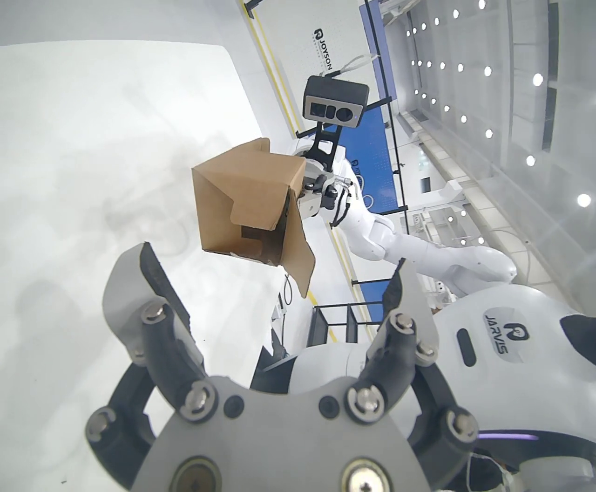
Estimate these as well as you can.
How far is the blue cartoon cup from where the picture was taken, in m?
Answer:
No blue cartoon cup in view.
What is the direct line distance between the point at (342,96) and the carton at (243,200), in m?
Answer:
Approximately 0.160 meters.
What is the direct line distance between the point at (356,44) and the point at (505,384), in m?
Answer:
Approximately 3.025 meters.
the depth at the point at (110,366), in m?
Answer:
Approximately 0.229 meters.
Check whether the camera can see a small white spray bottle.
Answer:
No.
